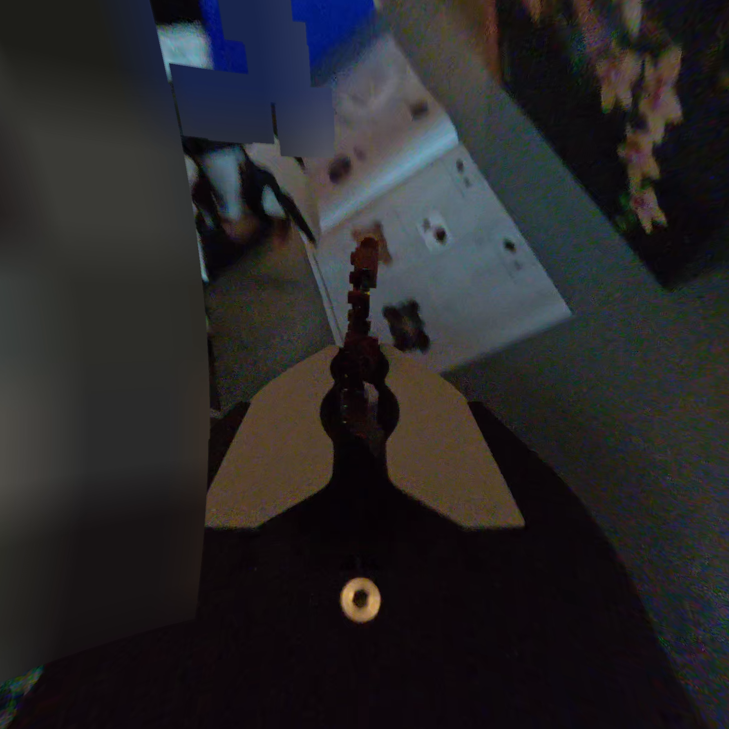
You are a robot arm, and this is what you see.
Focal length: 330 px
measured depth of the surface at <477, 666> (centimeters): 4.2
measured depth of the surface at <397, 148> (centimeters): 33.2
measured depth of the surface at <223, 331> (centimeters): 38.2
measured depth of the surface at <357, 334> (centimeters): 12.6
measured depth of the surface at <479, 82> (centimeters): 31.7
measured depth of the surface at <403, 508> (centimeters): 6.8
